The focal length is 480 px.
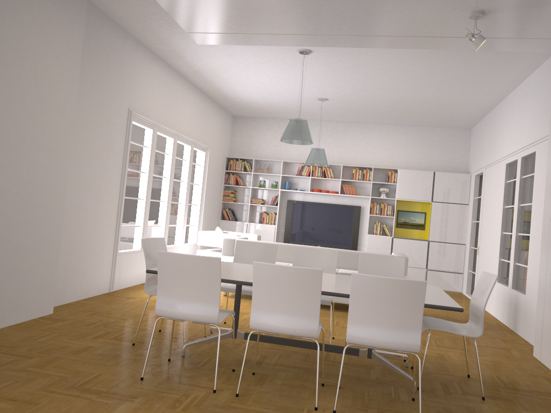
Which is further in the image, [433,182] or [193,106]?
[433,182]

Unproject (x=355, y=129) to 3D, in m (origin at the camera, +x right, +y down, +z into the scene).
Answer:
(1.82, -1.52, 10.84)

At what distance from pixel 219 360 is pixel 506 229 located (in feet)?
17.2

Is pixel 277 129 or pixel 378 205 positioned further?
pixel 277 129

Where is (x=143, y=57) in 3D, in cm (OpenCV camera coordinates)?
(-189, -200, 685)

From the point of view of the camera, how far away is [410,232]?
1040 centimetres

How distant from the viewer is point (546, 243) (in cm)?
503

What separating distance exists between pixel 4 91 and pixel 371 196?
7668 mm

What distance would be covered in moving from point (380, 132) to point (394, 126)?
12.9 inches

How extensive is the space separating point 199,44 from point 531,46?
4.12 m

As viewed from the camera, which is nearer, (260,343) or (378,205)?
(260,343)

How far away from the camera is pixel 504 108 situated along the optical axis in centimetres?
777

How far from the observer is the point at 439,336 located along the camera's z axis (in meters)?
5.65

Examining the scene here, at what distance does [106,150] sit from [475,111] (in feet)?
21.5

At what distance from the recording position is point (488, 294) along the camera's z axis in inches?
145

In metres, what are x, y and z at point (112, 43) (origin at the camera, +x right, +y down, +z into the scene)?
(-2.06, -1.94, 6.03)

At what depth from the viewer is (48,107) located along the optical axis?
15.4ft

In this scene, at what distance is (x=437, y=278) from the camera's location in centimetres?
995

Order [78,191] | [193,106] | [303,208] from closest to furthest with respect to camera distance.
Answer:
[78,191] < [193,106] < [303,208]

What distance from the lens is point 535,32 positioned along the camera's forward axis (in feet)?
15.8

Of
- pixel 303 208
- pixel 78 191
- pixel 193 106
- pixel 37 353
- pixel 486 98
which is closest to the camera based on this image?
pixel 37 353

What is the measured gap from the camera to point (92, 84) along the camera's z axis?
5.68 meters

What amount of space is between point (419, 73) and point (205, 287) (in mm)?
5100
